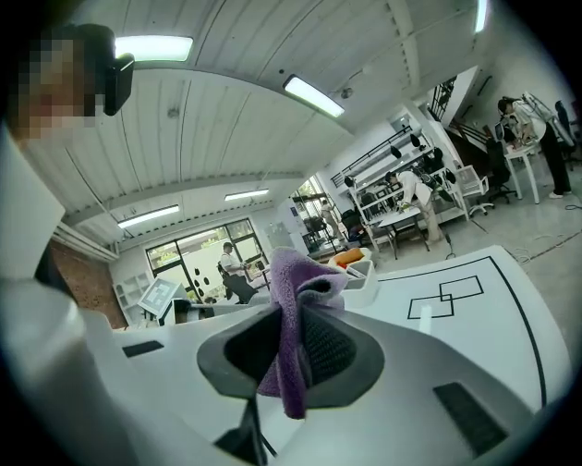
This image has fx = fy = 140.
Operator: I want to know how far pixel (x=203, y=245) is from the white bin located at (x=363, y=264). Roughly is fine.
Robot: Roughly 15 ft
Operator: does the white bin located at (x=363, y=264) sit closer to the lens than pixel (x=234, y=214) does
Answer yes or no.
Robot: Yes
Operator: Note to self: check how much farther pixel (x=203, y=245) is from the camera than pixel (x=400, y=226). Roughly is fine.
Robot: Roughly 6 ft
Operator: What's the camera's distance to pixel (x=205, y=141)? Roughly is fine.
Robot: Roughly 6 ft
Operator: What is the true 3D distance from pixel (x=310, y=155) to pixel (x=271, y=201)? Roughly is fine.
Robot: Roughly 8 ft
